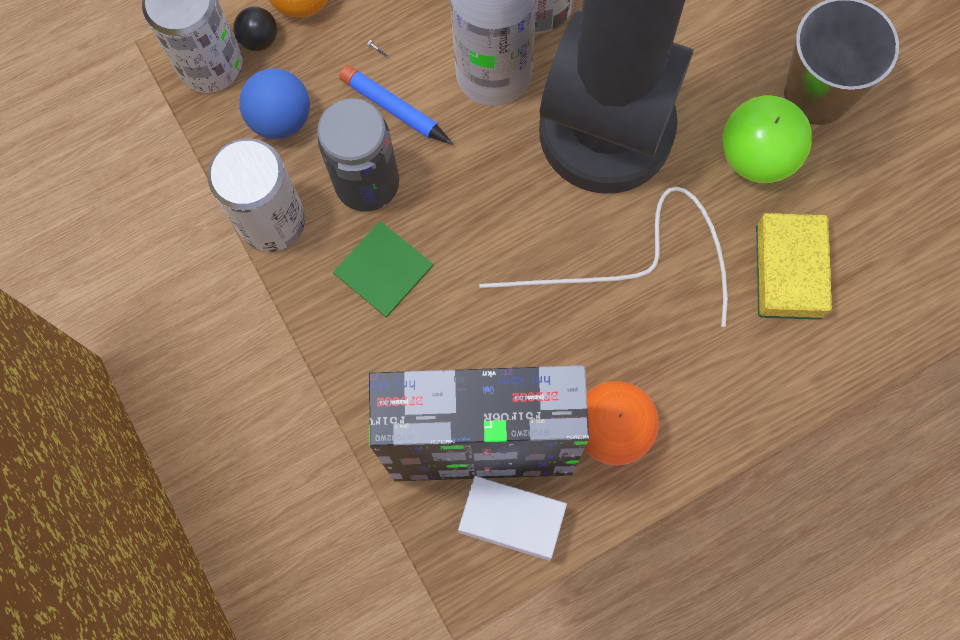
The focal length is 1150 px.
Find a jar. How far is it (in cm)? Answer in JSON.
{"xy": [358, 154], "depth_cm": 98.3}
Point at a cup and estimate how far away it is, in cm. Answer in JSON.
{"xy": [839, 57], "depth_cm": 111.0}
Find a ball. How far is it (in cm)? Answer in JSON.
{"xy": [274, 103], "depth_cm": 106.5}
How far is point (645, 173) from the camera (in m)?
1.075
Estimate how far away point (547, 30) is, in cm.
114.2
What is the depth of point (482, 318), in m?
1.074
